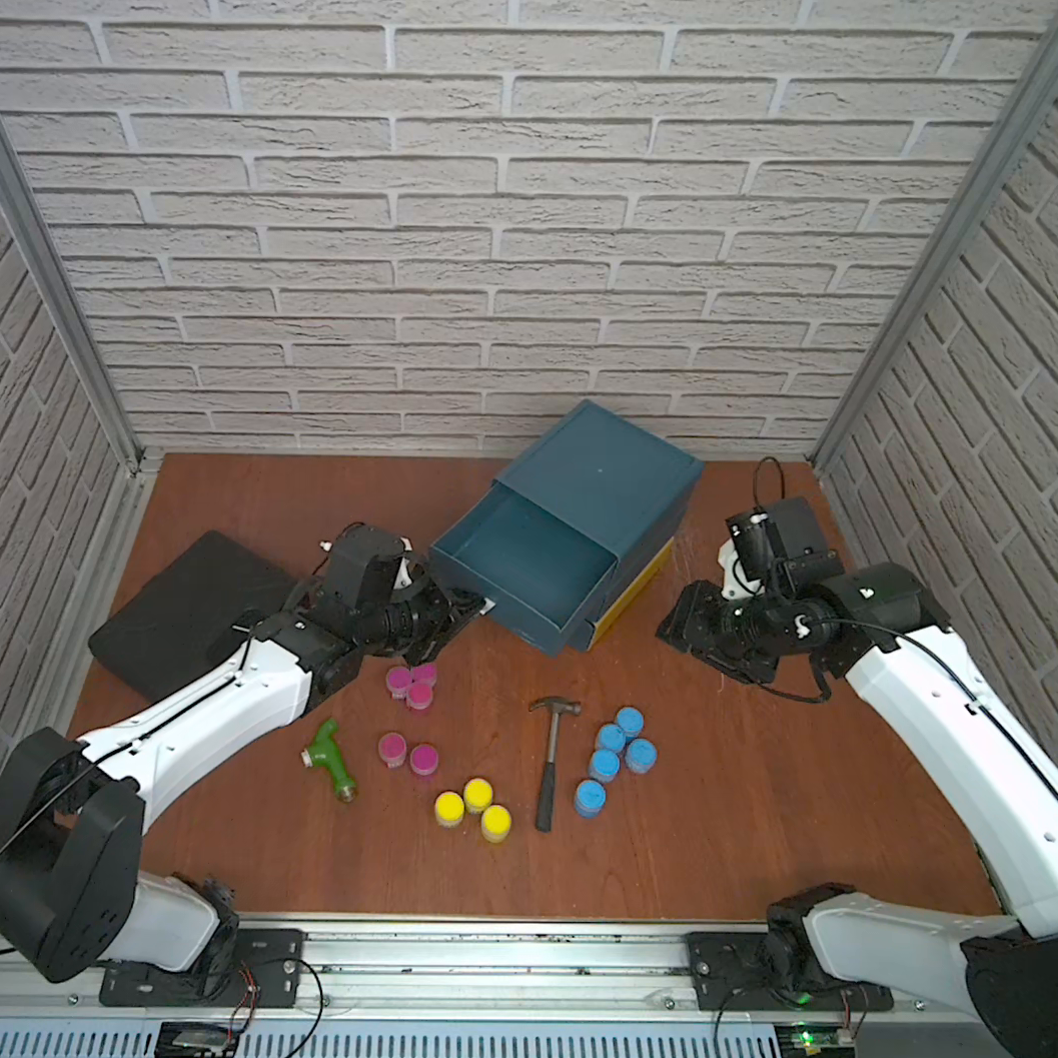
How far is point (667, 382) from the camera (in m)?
1.155
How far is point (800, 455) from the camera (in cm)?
127.3
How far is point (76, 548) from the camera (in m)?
1.100
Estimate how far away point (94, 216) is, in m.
0.946
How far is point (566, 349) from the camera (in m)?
1.113
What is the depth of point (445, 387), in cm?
116.6
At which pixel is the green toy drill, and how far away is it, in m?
(324, 753), 0.888 m
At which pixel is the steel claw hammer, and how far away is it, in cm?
(556, 706), 93.4 cm
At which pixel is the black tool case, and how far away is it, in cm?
(171, 585), 101.3 cm
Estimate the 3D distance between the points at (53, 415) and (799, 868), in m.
1.126
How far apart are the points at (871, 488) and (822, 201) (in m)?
0.450
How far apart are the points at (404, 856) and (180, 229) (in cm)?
84.0
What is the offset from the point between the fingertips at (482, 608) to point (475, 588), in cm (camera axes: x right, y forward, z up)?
-0.8, -0.4, 2.3
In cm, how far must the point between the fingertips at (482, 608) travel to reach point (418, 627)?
12.0
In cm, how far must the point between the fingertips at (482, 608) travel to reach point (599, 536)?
15.9
